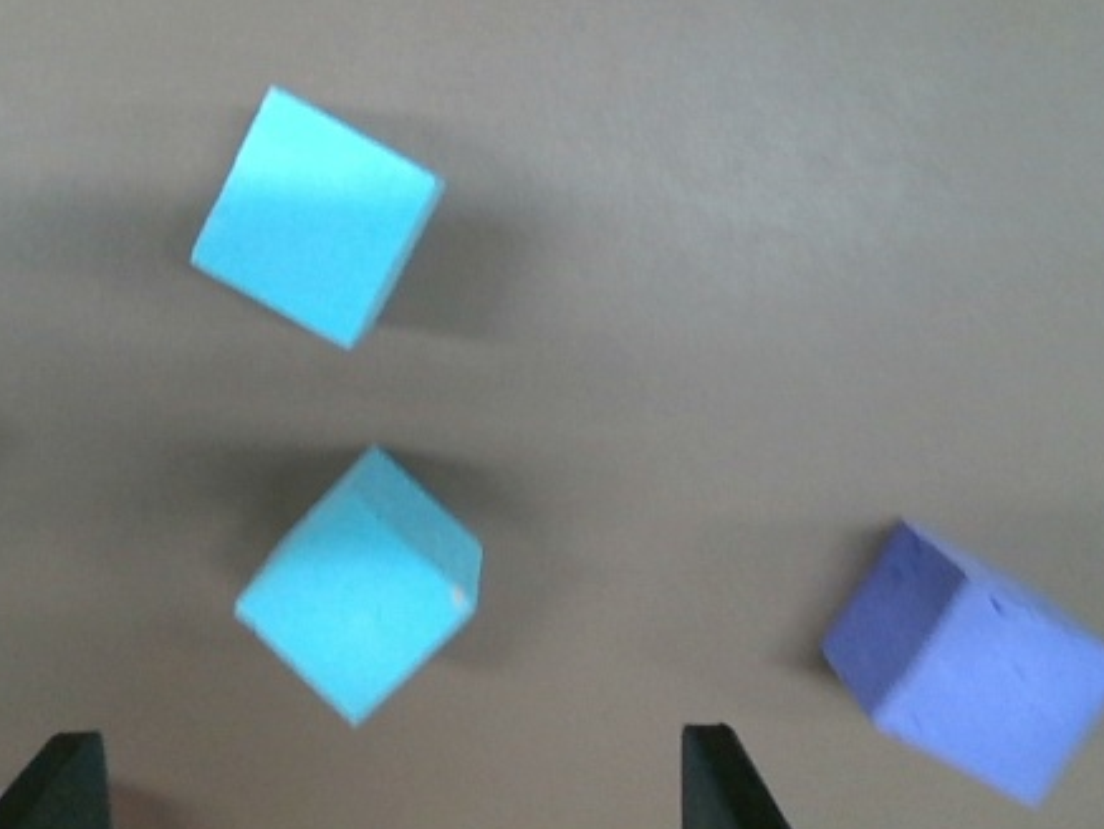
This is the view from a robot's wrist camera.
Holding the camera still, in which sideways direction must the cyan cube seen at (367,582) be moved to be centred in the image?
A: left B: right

B: right

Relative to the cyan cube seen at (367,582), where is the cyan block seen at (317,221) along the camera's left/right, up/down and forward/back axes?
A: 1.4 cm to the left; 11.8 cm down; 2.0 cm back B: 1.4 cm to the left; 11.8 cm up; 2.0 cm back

B: 1.4 cm to the left; 11.8 cm up; 2.0 cm back

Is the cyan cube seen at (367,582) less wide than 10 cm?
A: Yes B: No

A: Yes

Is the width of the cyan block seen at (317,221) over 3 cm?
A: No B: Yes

B: Yes

